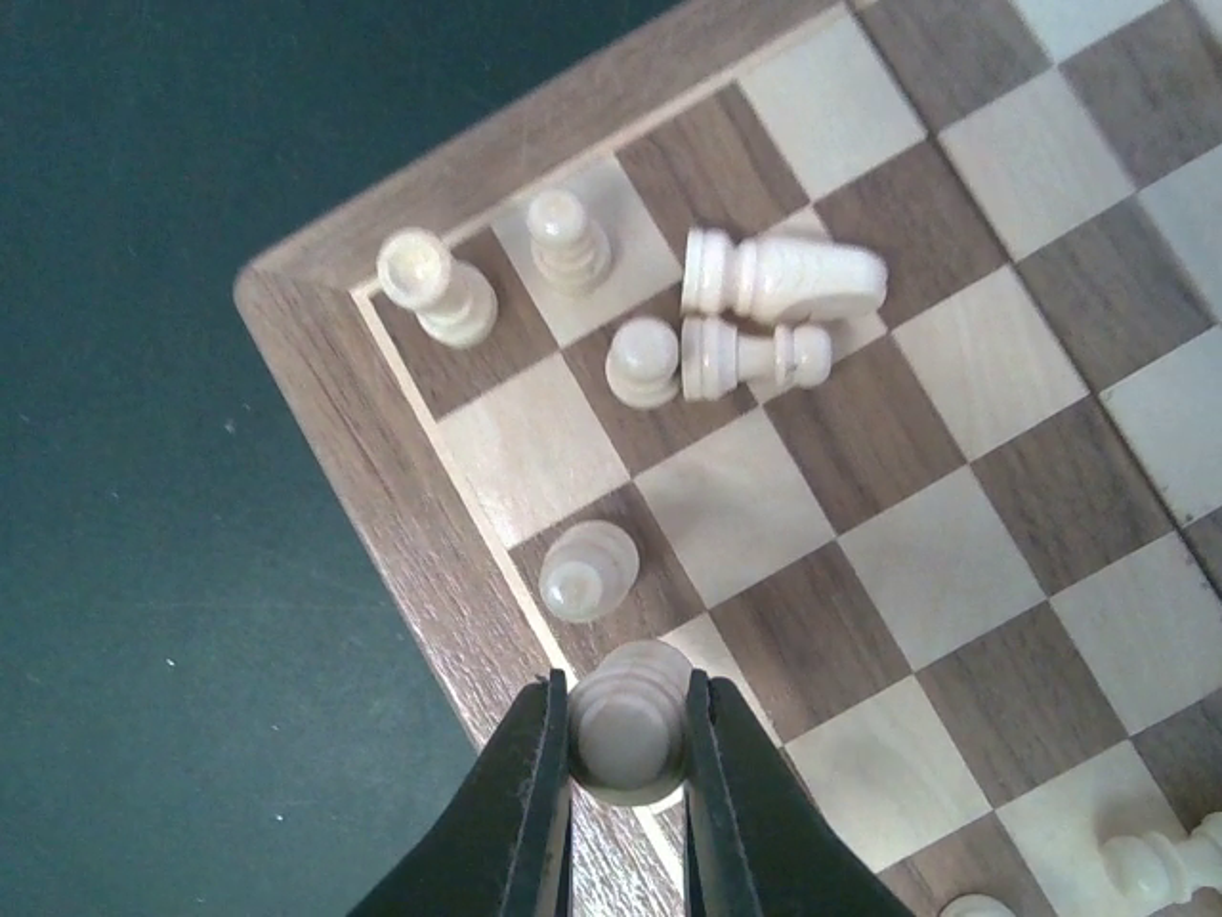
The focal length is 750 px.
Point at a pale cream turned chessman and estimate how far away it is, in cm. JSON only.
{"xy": [451, 297], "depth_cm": 13.4}
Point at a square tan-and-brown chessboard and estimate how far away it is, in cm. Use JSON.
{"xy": [944, 554], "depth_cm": 14.8}
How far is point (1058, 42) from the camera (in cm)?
15.1
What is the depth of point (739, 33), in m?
0.155
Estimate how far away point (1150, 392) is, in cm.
14.6
